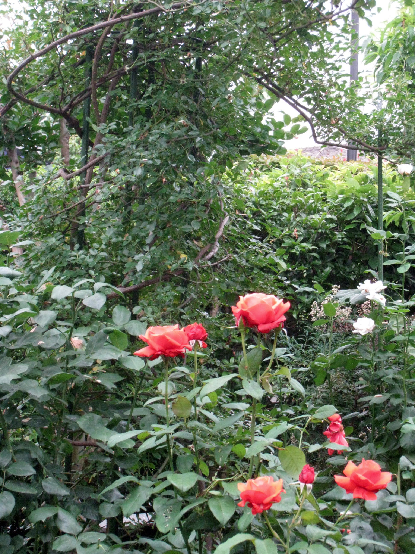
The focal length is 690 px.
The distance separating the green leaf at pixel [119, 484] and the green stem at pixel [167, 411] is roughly 14 cm.
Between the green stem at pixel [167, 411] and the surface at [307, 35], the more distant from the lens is the surface at [307, 35].
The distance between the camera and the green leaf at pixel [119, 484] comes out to 116 cm.
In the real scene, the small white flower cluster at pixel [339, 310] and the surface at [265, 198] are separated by 106 cm, point to point.
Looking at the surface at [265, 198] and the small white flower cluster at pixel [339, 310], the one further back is the surface at [265, 198].
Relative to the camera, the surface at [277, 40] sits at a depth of 186 cm.
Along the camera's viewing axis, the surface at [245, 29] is 176 cm out.
